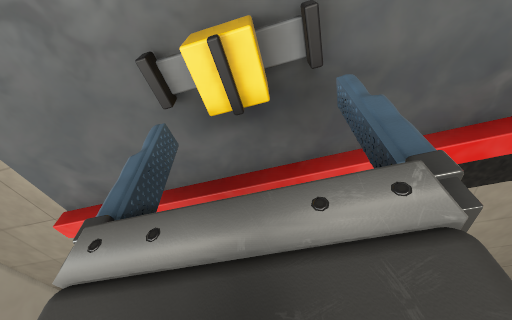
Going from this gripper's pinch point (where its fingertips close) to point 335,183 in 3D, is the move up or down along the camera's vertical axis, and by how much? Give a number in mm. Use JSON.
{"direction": "down", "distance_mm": 37}

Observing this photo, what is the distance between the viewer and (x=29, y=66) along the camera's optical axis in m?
0.194

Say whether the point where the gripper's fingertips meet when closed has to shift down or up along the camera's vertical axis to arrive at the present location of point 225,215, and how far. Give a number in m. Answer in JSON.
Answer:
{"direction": "down", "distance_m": 0.046}

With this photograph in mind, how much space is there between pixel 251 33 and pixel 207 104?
57 millimetres

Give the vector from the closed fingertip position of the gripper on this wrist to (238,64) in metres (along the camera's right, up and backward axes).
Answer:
(-0.008, 0.033, -0.001)

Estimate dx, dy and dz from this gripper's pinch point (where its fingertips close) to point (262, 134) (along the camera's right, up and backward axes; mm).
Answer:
(11, -3, -92)

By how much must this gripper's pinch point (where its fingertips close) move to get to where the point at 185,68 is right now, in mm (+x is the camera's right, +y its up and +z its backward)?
(-54, 45, -38)

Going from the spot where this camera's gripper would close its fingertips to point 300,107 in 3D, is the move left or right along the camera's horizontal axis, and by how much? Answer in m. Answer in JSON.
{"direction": "right", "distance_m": 0.047}

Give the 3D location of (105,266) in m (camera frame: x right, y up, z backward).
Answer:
(-0.043, -0.031, -0.067)

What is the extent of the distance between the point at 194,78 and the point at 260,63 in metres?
0.046

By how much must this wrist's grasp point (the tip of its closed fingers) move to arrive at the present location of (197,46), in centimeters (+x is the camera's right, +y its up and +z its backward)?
(-3.3, 4.1, 0.6)

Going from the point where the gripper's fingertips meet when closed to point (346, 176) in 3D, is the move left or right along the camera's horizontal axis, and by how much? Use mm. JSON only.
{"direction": "right", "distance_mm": 30}

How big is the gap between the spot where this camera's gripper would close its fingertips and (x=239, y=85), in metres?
0.026

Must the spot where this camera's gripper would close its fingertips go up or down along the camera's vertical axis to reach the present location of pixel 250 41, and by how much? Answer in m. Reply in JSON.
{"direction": "up", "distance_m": 0.044}

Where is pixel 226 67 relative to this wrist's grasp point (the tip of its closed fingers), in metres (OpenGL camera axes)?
(-0.015, 0.029, 0.004)

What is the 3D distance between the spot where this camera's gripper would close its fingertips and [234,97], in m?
0.019

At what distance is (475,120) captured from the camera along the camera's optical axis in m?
0.238

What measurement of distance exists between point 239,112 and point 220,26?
0.060 metres

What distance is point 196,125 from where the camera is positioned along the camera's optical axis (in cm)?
23.5

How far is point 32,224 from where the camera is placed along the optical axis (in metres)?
1.767
